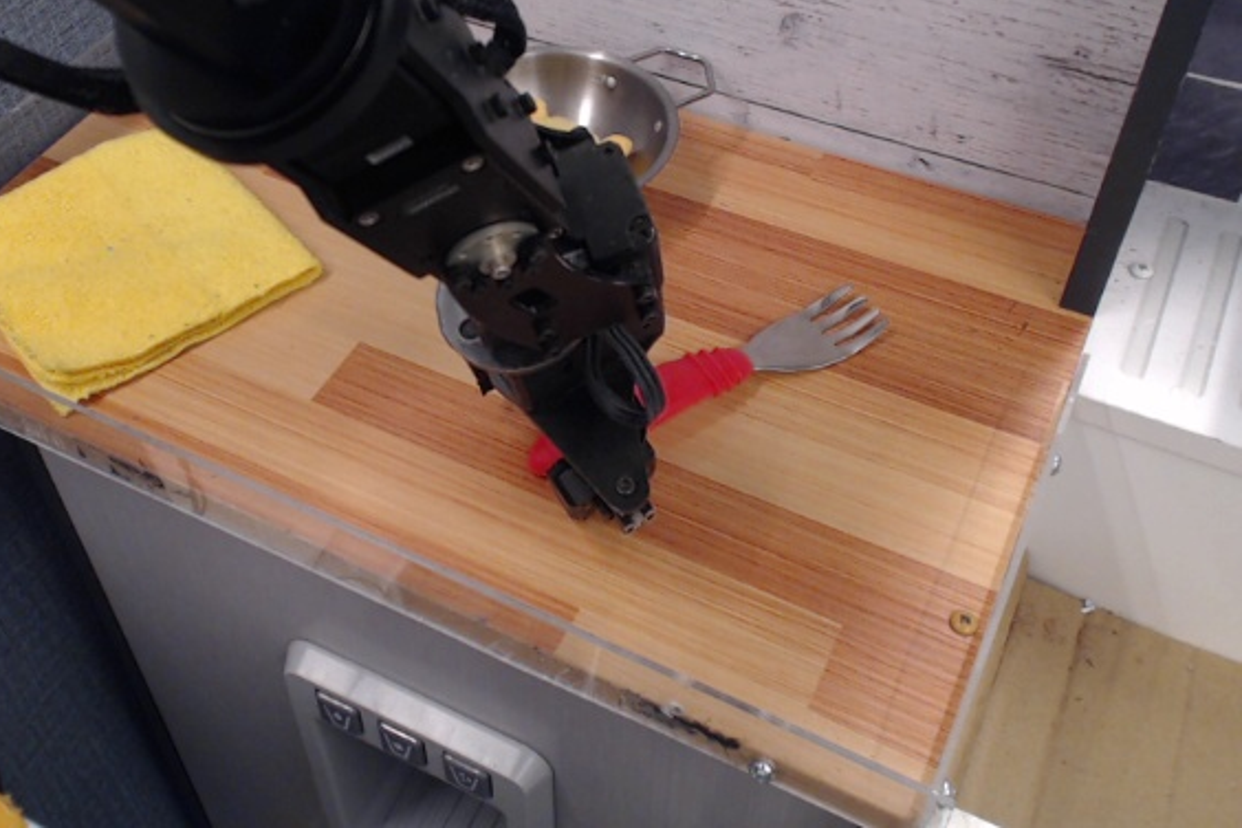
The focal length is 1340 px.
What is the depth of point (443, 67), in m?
0.220
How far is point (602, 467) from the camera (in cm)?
35.9
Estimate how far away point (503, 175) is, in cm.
24.2
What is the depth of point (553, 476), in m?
0.379
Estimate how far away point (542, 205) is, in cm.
25.8
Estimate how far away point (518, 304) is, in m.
0.282
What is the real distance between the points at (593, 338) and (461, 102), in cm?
10.1
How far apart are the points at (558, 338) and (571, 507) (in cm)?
8.3
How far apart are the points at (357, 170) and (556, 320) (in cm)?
7.6
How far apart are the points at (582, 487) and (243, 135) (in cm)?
20.0
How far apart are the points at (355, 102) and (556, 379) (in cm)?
17.0
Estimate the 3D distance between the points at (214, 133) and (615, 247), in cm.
11.8
